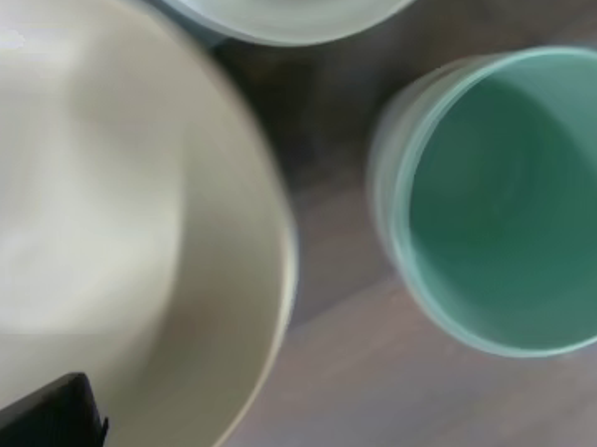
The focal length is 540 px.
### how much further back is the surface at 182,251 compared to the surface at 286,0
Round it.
about 3 centimeters

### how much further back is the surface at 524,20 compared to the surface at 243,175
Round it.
about 3 centimeters

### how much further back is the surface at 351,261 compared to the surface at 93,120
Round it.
about 5 centimeters

